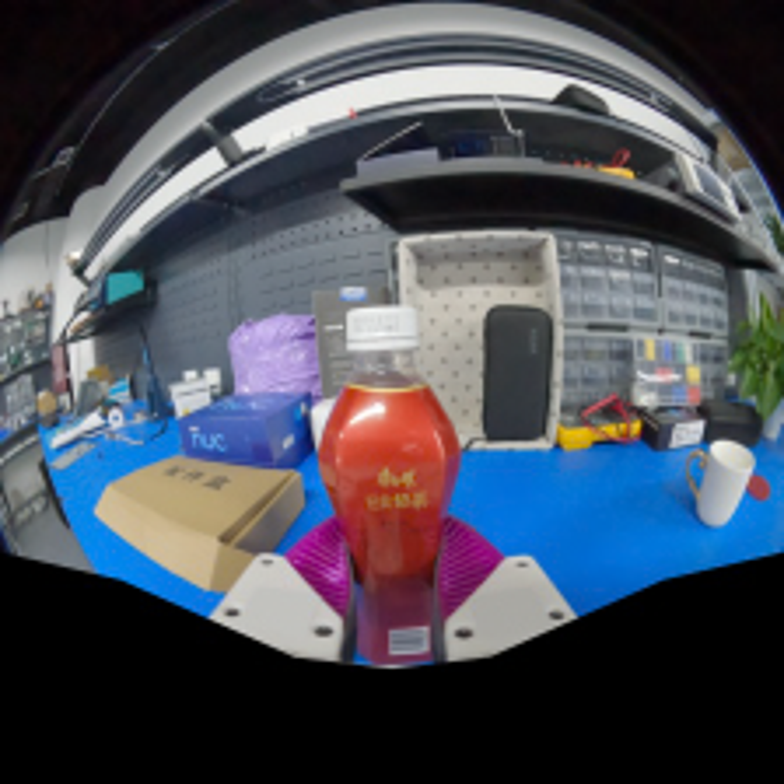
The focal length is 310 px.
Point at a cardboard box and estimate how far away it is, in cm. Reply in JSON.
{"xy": [201, 519], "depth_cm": 22.2}
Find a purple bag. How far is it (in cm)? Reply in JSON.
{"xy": [274, 351], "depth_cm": 56.9}
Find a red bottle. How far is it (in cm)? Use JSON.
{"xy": [386, 453], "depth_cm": 8.7}
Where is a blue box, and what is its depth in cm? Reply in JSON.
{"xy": [264, 428], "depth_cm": 39.2}
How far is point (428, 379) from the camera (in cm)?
56.3
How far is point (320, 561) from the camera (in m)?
0.096
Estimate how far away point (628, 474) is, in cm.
33.3
